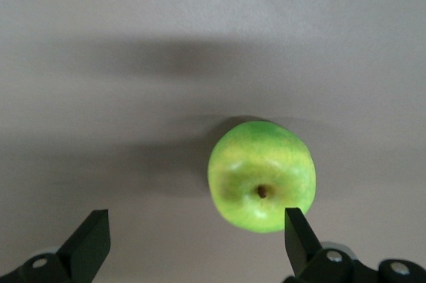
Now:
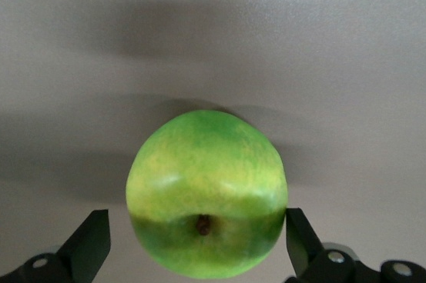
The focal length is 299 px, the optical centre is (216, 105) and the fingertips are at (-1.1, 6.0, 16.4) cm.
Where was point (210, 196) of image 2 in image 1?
[266, 169]
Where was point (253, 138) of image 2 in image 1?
[288, 135]
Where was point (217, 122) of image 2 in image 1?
[264, 126]
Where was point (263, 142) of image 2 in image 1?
[295, 138]
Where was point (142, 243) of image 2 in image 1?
[221, 209]
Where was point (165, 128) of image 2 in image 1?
[229, 134]
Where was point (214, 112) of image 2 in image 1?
[260, 121]
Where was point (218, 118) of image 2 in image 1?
[264, 124]
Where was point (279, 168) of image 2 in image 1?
[307, 152]
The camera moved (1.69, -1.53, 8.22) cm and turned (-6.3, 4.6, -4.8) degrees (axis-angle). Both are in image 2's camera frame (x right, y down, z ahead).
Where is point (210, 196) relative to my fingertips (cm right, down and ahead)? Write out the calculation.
Match in image 1: (266, 169)
Lens distortion: small
Corrected for the turn = (266, 169) rotated by (6.3, -4.6, 4.8) degrees = (237, 138)
Shift in y = 138 − 196 = -58 px
Pixels from centre = 138 − 105 = 33 px
Depth = (focal length × move down − pixels from centre × move ahead) / shift = (299 × (-1.53) − 33 × 8.22) / (-58) = (-457.47 − 271.26) / (-58) = -728.73 / (-58) = 12.6 cm
Right of the camera = (x − centre x) × depth / focal length = (210 − 216) × 12.6 / 299 = -0.3 cm
Down from the camera = (y − centre y) × depth / focal length = (196 − 105) × 12.6 / 299 = 3.8 cm
Offset = (right, down, depth) − fingertips = (-0.3, 3.8, 12.6) − (-1.1, 6.0, 16.4) = (0.8, -2.2, -3.8) cm
Between the fingers? no
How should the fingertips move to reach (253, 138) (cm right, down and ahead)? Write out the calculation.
Match in image 1: (288, 135)
Lens distortion: small
Corrected for the turn = (288, 135) rotated by (6.3, -4.6, 4.8) degrees = (261, 107)
Shift in y = 107 − 138 = -31 px
Pixels from centre = 107 − 105 = 2 px
Depth = (focal length × move down − pixels from centre × move ahead) / shift = (299 × (-1.53) − 2 × 8.22) / (-31) = (-457.47 − 16.44) / (-31) = -473.91 / (-31) = 15.3 cm
Right of the camera = (x − centre x) × depth / focal length = (253 − 216) × 15.3 / 299 = 1.9 cm
Down from the camera = (y − centre y) × depth / focal length = (138 − 105) × 15.3 / 299 = 1.7 cm
Offset = (right, down, depth) − fingertips = (1.9, 1.7, 15.3) − (-1.1, 6.0, 16.4) = (3.0, -4.3, -1.1) cm
Between the fingers? no
